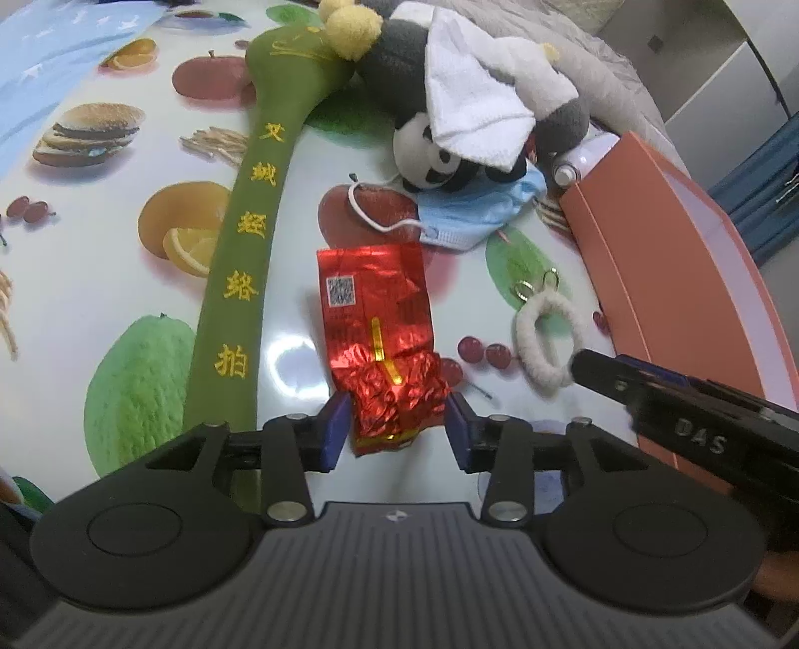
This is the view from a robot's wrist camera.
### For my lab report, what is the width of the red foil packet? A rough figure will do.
The red foil packet: about 2 inches.

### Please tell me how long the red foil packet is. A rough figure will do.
Roughly 4 inches at its longest.

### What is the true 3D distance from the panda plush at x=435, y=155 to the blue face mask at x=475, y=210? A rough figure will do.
2 inches or so.

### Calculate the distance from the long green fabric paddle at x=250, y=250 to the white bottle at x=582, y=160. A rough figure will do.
roughly 14 inches

